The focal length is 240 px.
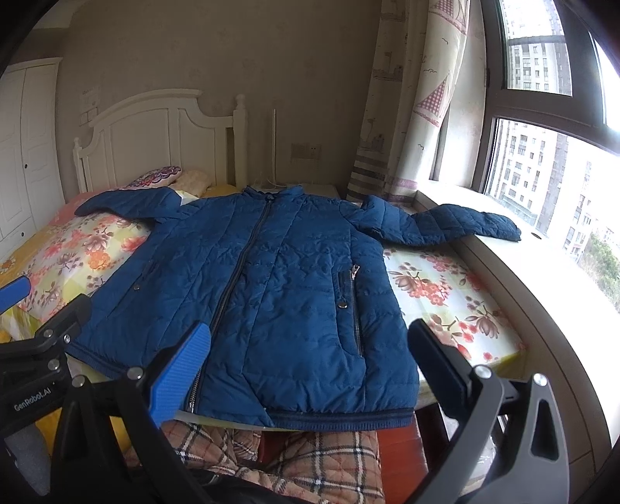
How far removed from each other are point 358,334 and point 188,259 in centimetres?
30.3

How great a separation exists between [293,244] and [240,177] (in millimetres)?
1104

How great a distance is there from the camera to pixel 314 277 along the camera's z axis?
36.4 cm

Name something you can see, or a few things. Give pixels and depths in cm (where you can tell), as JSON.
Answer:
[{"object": "window sill", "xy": [543, 279]}, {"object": "plaid cloth", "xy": [302, 457], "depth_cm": 25.8}]

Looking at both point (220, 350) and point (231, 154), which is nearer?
point (220, 350)

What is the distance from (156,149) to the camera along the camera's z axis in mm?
1235

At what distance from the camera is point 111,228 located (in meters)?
0.463

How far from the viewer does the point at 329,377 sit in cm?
22.1

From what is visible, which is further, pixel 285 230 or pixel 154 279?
pixel 285 230

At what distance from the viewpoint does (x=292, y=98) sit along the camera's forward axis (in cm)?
115.9

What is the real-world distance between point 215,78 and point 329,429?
63.64 inches

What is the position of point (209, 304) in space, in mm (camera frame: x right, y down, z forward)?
(-134, 63, 298)

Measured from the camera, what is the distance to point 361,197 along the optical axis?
116.0 cm

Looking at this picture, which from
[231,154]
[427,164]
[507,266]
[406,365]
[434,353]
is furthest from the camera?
[231,154]

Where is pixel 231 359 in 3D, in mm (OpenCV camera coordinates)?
(-82, 107, 228)

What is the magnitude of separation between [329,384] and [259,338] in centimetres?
9.2

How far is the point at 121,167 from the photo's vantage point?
4.140 ft

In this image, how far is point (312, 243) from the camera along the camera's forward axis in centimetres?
44.5
